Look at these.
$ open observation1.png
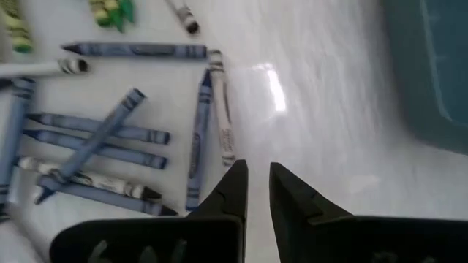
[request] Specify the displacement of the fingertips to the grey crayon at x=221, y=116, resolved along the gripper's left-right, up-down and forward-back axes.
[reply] 2cm to the left, 1cm up, 5cm forward
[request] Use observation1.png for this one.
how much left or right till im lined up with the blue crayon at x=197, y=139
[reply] 3cm to the left
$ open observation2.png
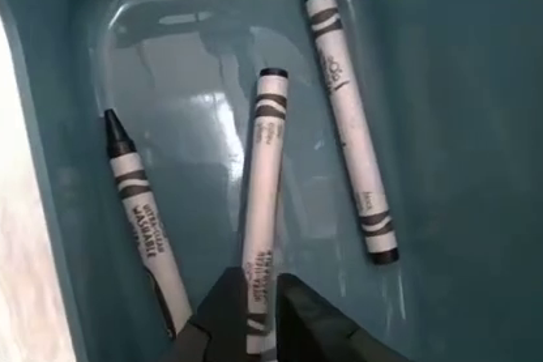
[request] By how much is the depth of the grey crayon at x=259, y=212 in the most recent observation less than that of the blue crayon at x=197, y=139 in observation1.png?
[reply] 3cm
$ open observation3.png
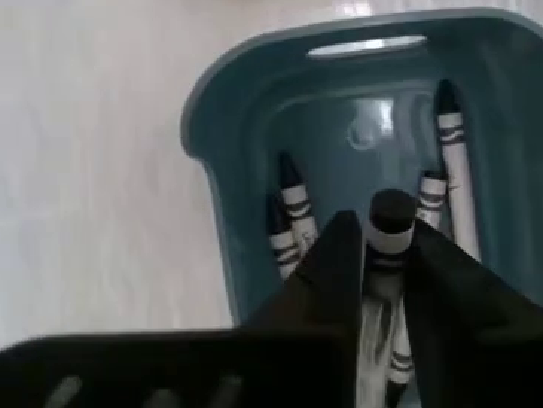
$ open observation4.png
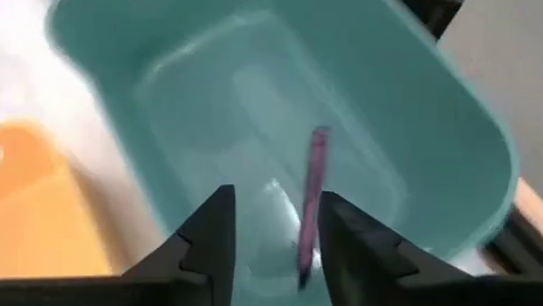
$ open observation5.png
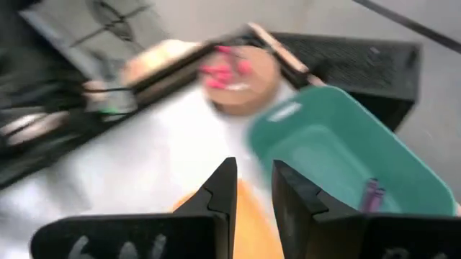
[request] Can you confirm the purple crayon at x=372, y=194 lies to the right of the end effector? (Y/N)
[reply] Y
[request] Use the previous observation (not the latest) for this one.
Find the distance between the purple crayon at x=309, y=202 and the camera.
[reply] 22cm
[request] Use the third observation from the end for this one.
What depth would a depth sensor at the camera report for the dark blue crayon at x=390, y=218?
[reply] 9cm
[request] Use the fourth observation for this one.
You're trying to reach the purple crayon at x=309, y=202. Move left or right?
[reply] Right
